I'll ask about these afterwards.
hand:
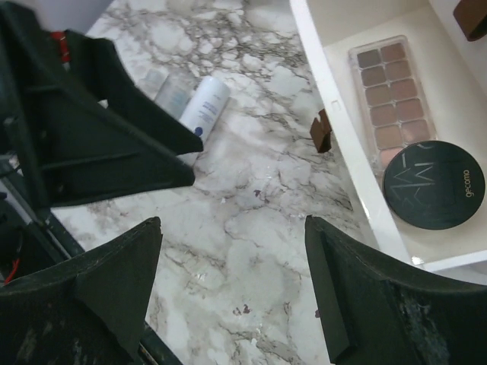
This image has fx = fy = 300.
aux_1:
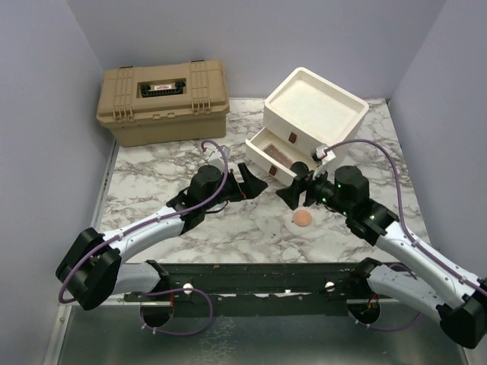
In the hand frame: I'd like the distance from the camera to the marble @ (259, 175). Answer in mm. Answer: 381
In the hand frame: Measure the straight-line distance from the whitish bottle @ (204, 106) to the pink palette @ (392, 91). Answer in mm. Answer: 227
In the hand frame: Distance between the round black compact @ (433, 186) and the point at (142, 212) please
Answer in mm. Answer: 352
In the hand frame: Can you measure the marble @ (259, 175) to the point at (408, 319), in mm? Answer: 327
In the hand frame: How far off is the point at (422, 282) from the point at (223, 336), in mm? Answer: 308
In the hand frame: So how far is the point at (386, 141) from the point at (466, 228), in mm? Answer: 89
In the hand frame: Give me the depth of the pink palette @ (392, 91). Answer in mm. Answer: 264
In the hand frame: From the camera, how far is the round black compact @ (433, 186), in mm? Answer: 203
